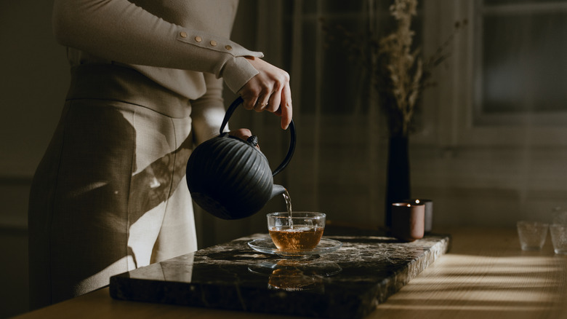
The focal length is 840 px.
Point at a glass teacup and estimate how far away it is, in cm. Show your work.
Position in the image: (296, 230)
Opposite edges: (268, 231), (324, 229)
Apparent size = sqrt((324 - 268)**2 + (231 - 229)**2) = 56 px
Physical size ~ 9.2 cm
Depth = focal length * physical size / apparent size = 840 * 9.2 / 56 = 138.0 cm
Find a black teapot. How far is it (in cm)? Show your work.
Position in the image: (232, 174)
Opposite edges: (192, 196), (295, 139)
Apparent size = sqrt((295 - 192)**2 + (196 - 139)**2) = 118 px
Physical size ~ 17.2 cm
Depth = focal length * physical size / apparent size = 840 * 17.2 / 118 = 122.4 cm
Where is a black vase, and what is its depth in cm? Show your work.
Position in the image: (397, 174)
Opposite edges: (389, 228), (401, 135)
Apparent size = sqrt((401 - 389)**2 + (228 - 135)**2) = 94 px
Physical size ~ 21.5 cm
Depth = focal length * physical size / apparent size = 840 * 21.5 / 94 = 192.1 cm
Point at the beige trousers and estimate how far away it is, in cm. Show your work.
Position in the image: (109, 187)
Opposite edges: (72, 296), (144, 78)
Apparent size = sqrt((144 - 72)**2 + (296 - 78)**2) = 230 px
Physical size ~ 39.4 cm
Depth = focal length * physical size / apparent size = 840 * 39.4 / 230 = 143.9 cm
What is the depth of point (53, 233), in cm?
140.2
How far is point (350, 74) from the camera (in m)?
2.260
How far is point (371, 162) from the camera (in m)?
2.201
